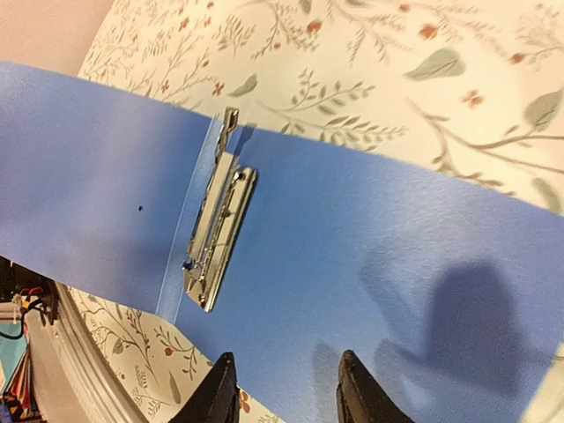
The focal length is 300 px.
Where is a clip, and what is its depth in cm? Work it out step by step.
Location: (232, 181)
Edge pixels: (201, 205), (242, 216)
Apparent size = √((242 - 201)² + (216 - 205)²) = 42 px
Real size ≈ 2.7 cm
Depth = focal length × real size / apparent size = 300 × 2.7 / 42 = 19.3 cm
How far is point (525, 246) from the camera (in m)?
0.103
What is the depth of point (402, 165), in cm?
13.9
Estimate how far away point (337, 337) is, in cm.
14.4
